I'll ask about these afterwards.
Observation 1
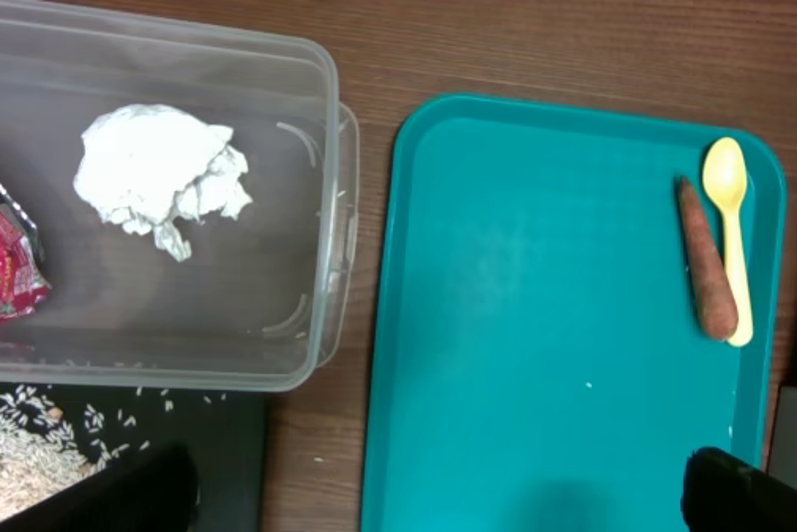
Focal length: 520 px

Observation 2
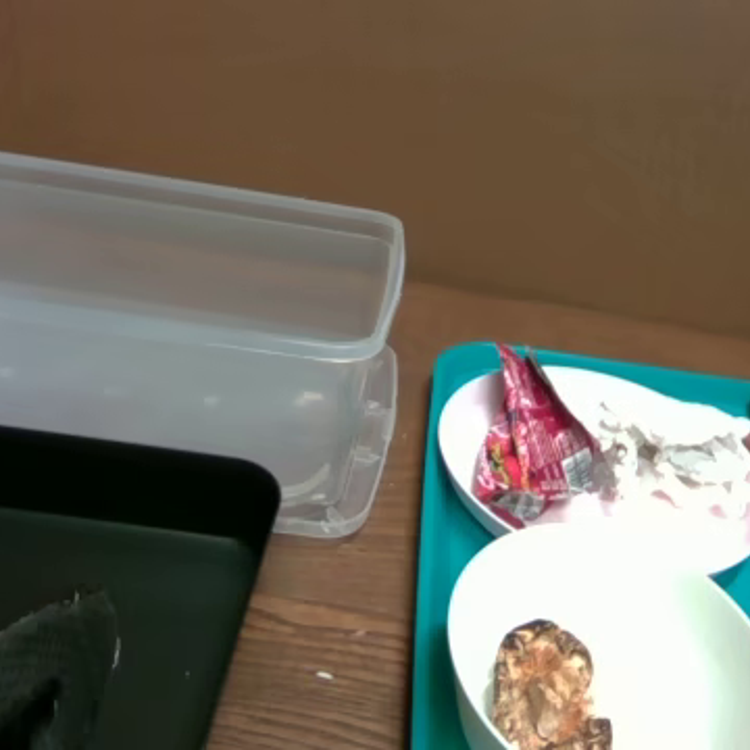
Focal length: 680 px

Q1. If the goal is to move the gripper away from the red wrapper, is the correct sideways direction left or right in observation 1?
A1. Right.

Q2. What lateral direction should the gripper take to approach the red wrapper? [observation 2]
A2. Right.

